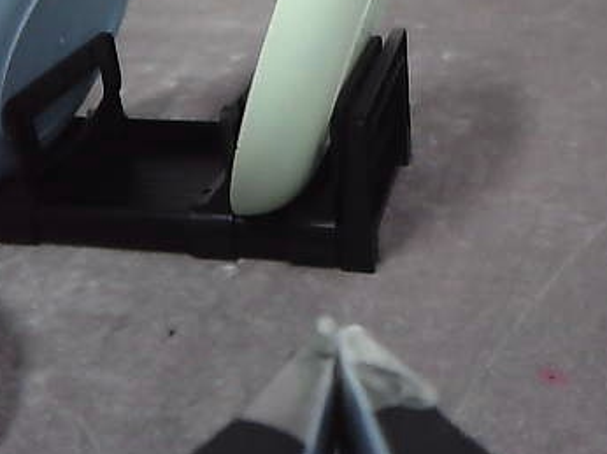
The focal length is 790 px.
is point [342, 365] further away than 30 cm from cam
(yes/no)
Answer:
No.
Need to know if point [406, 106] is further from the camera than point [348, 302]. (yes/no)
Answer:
Yes.
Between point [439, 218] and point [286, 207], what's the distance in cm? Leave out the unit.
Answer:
8
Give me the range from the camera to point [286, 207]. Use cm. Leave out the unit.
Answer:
37
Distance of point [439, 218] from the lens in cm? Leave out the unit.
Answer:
40
